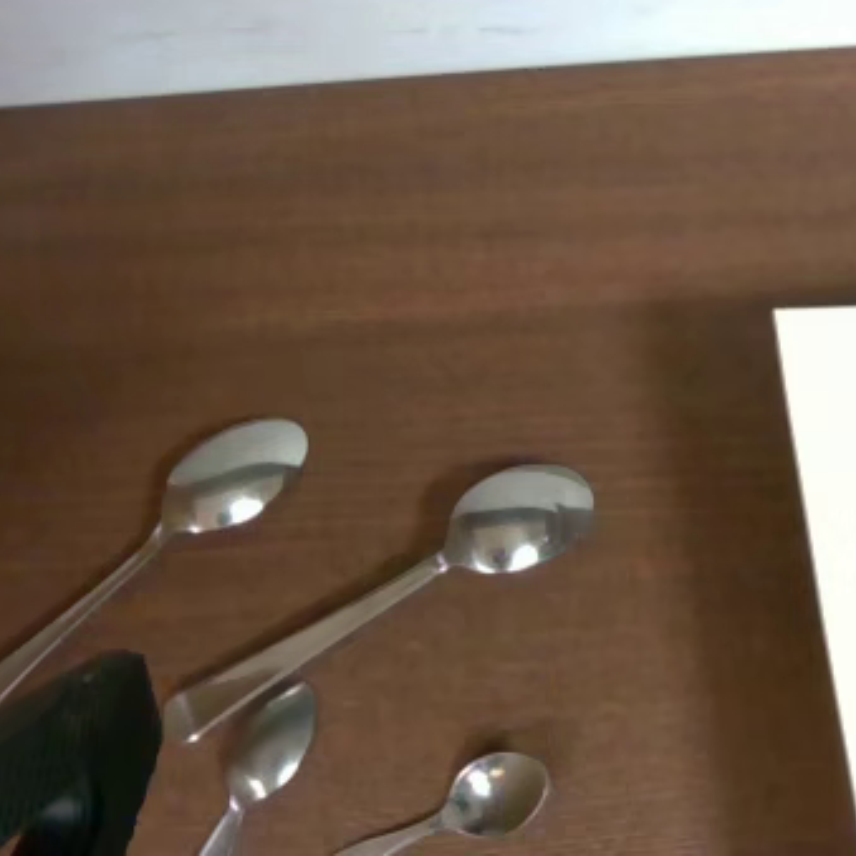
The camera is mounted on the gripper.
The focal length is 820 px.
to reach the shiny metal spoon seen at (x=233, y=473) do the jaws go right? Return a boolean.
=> False
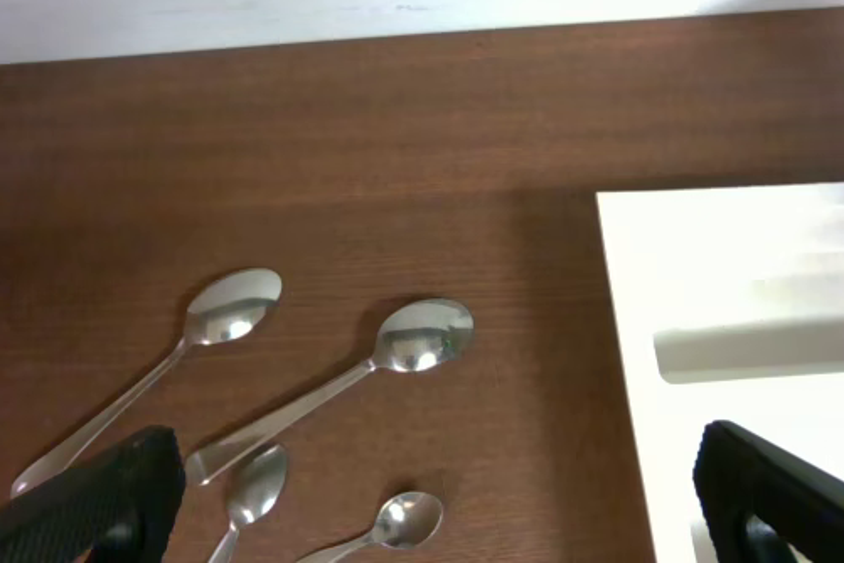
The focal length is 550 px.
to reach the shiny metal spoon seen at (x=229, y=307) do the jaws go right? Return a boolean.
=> False
